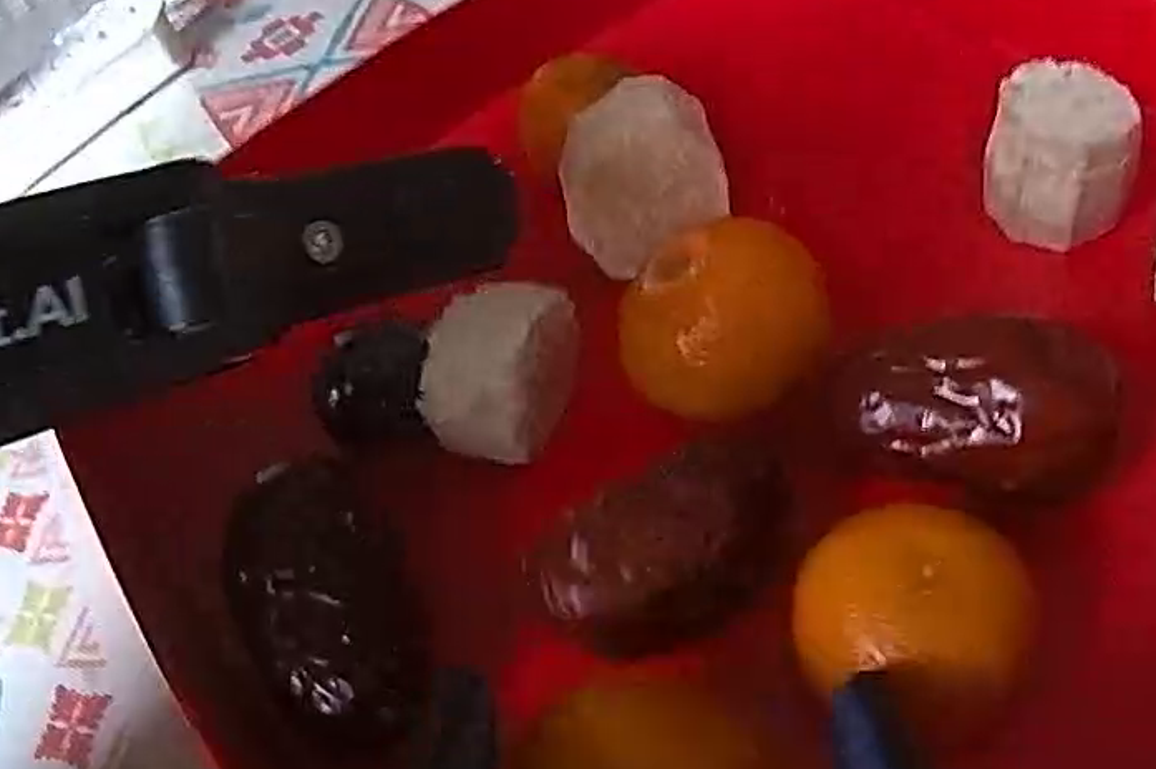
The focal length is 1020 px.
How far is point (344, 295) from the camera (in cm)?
12.2
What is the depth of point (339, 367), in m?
0.184
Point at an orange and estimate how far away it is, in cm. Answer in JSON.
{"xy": [723, 314], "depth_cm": 16.2}
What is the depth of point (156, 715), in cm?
17.4
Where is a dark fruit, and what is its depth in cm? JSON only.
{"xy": [374, 367], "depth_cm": 18.2}
